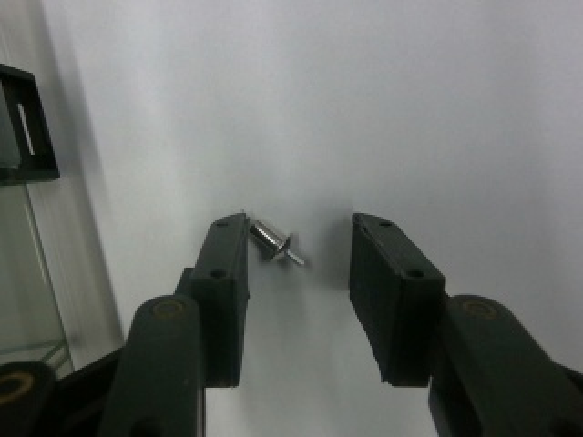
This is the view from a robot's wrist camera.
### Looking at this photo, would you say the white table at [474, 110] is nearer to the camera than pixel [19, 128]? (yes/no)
no

